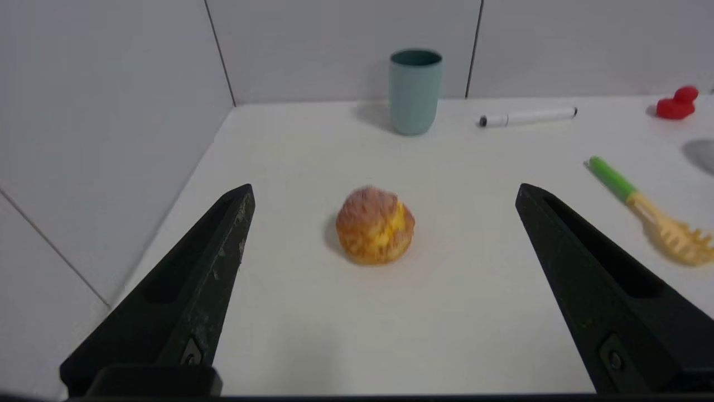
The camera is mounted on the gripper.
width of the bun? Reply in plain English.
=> The true width of the bun is 77 mm.
